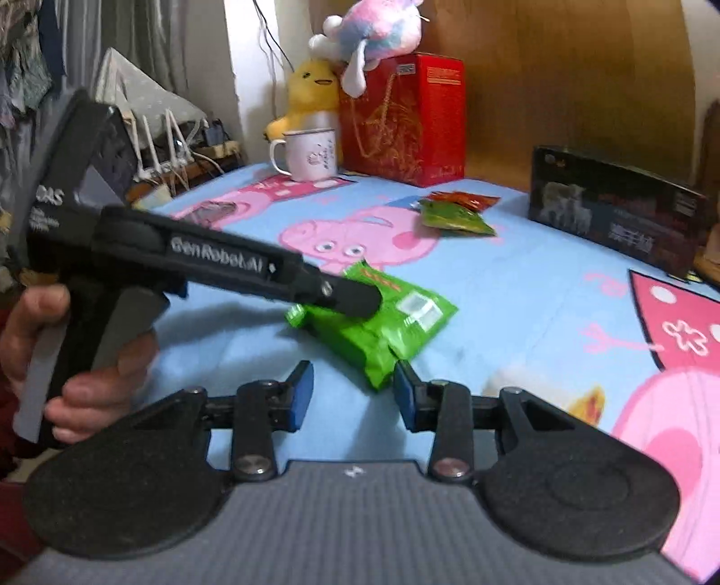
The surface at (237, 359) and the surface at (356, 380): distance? Somewhere around 7.8 cm.
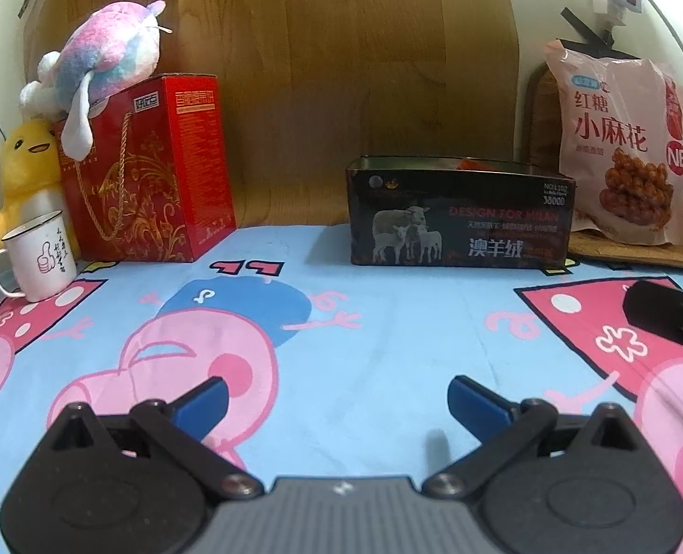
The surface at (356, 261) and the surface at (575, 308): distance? Somewhere around 19.5 cm.
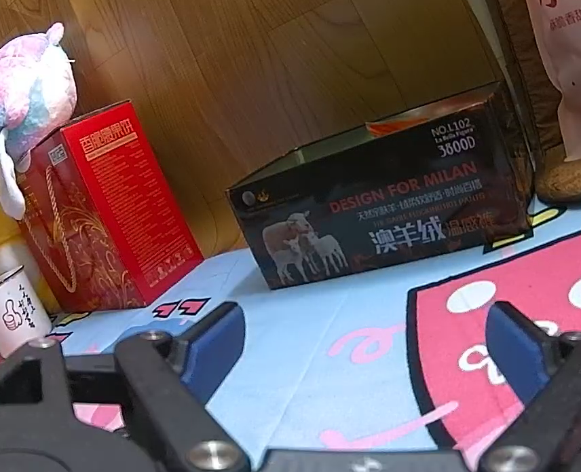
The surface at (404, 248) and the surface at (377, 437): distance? Somewhere around 16.4 cm.
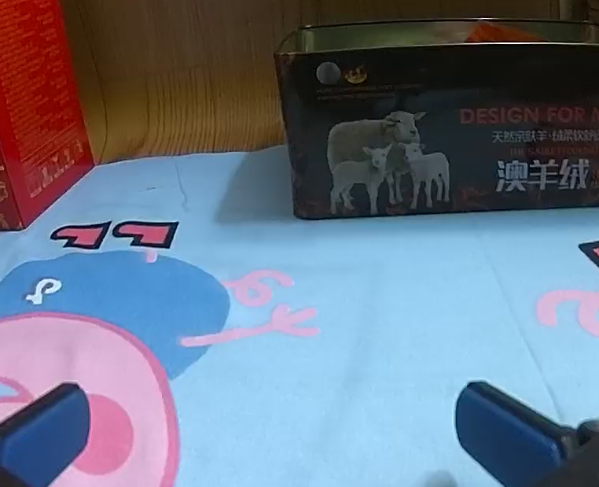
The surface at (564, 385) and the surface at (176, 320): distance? Somewhere around 15.3 cm.
